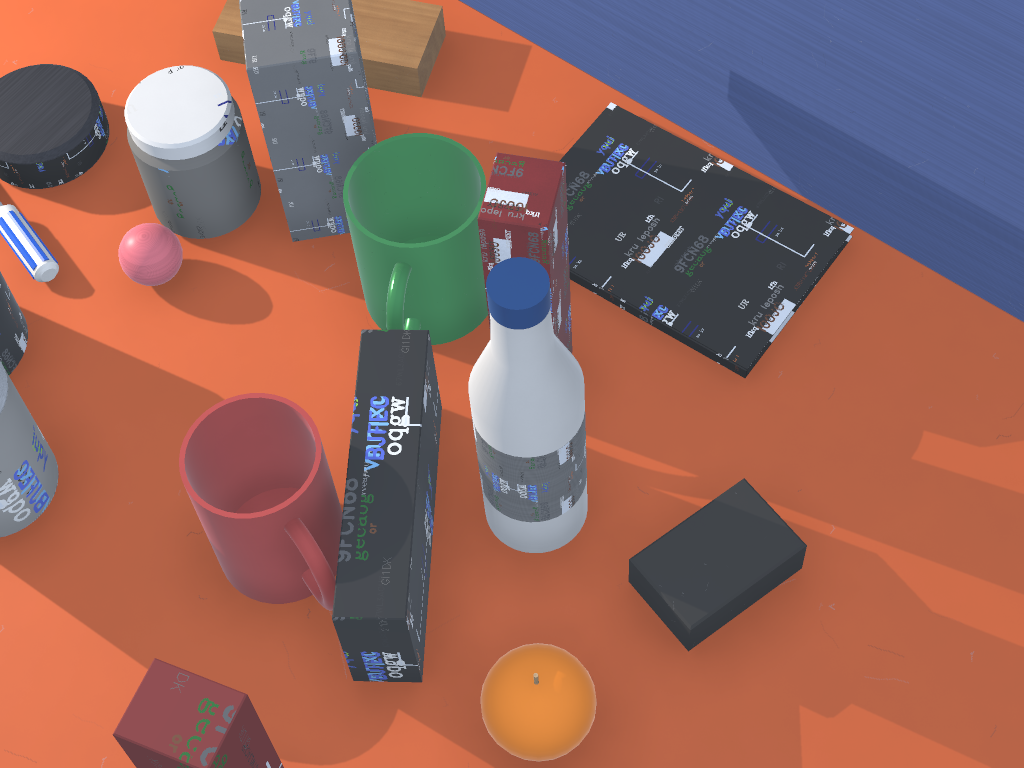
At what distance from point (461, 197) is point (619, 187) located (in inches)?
4.50

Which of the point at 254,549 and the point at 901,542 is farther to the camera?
the point at 901,542

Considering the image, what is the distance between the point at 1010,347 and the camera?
1.05 metres

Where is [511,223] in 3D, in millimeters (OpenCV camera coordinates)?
(0, -82, 885)

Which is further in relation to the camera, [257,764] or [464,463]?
[464,463]

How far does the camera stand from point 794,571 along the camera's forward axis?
3.200 ft

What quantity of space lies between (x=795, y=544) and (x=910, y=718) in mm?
111

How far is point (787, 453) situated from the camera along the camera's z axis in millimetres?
1020

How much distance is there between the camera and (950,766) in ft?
3.01

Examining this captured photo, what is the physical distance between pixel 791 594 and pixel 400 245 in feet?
0.97

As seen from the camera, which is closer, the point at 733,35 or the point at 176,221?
the point at 176,221

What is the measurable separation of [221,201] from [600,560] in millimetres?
333

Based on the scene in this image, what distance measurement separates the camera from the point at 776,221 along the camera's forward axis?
1095 millimetres

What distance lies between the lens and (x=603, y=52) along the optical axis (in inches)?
64.99

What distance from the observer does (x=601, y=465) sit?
1.02 m

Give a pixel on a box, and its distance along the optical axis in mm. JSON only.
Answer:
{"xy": [309, 104], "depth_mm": 1008}

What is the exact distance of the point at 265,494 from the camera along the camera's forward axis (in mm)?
1019

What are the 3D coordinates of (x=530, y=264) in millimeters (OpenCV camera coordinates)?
(9, -57, 818)
